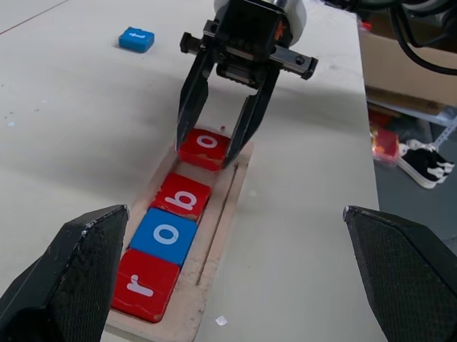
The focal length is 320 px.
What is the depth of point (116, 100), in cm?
27.0
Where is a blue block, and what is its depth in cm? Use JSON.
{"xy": [136, 39], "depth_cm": 32.9}
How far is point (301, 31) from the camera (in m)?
0.210
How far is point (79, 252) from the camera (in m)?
0.068
